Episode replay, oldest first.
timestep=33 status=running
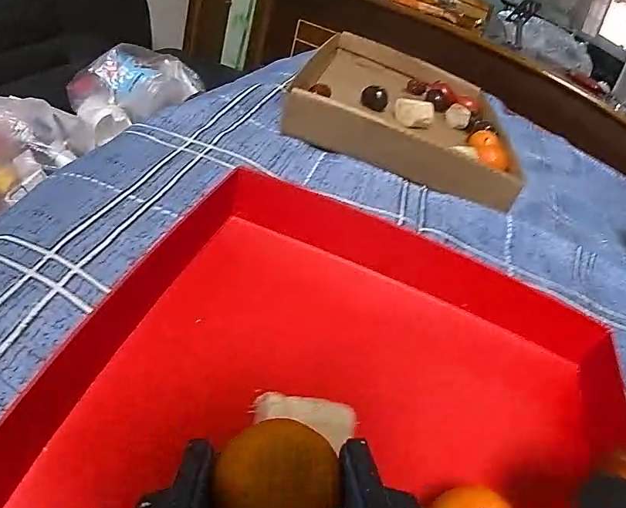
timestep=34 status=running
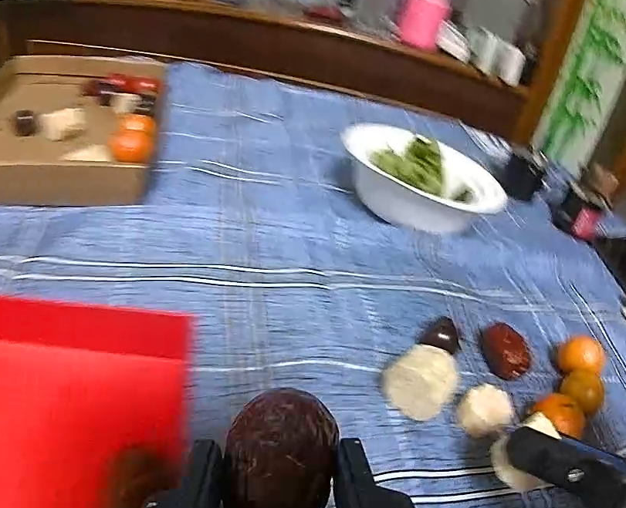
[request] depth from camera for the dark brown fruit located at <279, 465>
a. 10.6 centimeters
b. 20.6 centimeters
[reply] a
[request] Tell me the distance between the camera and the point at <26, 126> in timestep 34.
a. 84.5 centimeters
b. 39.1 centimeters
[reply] b
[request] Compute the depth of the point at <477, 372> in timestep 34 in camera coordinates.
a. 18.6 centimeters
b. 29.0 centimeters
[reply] b
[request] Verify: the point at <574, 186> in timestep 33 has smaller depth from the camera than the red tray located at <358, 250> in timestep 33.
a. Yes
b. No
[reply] b
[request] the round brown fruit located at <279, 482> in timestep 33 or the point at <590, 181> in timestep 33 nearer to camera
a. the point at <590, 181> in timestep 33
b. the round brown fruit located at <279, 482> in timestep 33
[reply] b
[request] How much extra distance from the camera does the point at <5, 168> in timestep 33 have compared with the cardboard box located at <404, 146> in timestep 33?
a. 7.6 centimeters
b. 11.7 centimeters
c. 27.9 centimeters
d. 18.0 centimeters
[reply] c
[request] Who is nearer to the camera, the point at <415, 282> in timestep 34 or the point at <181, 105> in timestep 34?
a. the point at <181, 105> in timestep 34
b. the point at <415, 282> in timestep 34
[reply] b
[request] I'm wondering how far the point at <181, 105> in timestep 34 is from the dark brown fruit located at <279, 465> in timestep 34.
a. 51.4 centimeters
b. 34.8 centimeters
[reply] a
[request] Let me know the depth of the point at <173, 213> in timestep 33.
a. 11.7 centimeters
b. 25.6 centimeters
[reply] b
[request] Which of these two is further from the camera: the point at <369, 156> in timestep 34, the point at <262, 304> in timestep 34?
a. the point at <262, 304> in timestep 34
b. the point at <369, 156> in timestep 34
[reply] b
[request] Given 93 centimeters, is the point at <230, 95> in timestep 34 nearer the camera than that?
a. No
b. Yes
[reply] b
